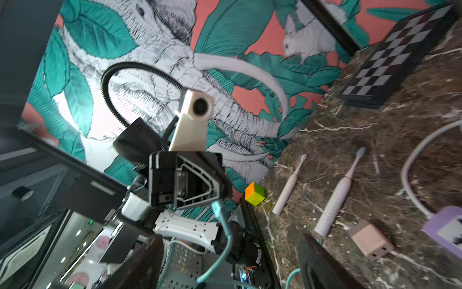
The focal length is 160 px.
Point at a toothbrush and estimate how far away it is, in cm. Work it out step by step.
Position in the image: (342, 189)
Opposite edges: (319, 234), (364, 147)
Apparent size = √((364 − 319)² + (234 − 147)²) = 98 px
Real size ≈ 20.9 cm
Depth = focal length × real size ÷ apparent size = 160 × 20.9 ÷ 98 = 34.1 cm
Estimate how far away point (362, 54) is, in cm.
58.8
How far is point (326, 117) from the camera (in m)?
0.568
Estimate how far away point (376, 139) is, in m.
0.374
